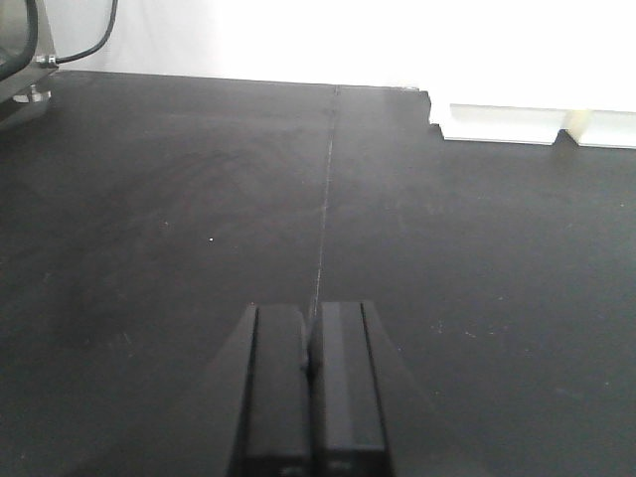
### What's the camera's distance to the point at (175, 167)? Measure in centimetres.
around 51.8 centimetres

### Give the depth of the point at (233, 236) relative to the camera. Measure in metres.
around 0.413 metres

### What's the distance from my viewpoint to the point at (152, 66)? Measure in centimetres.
around 79.8 centimetres

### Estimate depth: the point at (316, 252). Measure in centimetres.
around 39.6 centimetres

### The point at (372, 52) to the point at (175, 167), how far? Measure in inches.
around 15.6 inches

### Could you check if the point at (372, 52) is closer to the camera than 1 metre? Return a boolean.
true

